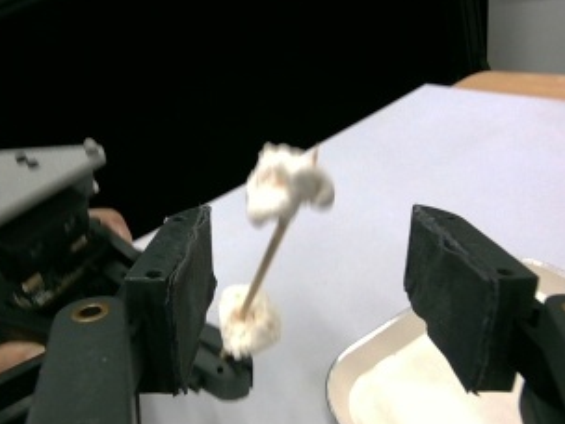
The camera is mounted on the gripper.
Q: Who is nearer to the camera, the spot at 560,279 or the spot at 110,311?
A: spot at 110,311
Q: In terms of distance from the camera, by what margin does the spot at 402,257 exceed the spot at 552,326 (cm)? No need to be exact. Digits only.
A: 24
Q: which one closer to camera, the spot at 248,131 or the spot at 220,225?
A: spot at 220,225
